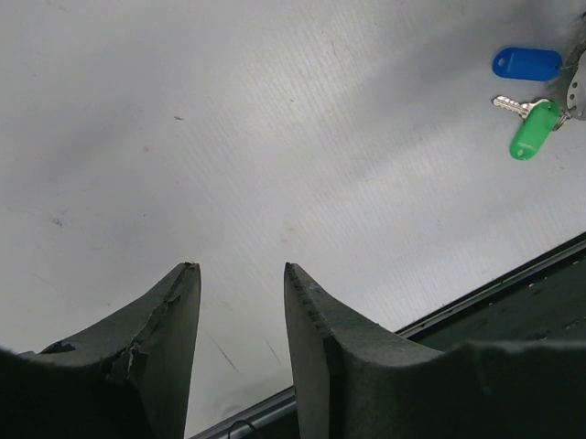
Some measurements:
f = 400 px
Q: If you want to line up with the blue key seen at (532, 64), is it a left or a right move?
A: Right
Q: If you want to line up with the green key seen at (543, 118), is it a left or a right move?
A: Right
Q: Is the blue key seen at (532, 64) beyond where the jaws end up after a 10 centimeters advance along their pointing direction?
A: Yes
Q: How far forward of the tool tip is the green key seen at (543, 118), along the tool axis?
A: Roughly 184 millimeters
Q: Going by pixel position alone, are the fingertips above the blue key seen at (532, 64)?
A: No
